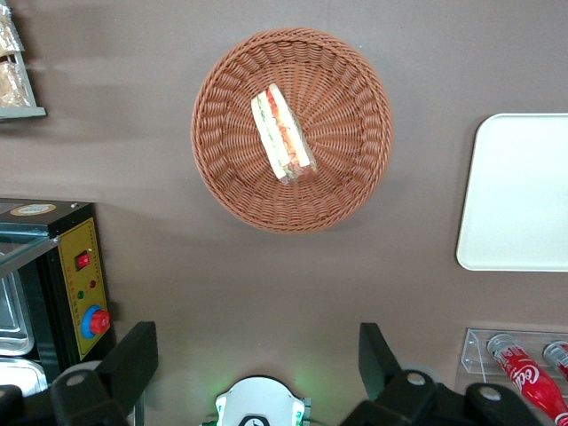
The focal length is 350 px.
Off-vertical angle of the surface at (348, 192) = 33°
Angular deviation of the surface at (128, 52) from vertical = 90°
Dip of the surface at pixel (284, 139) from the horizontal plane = 42°
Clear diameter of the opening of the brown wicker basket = 27.4 cm
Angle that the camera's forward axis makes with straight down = 18°
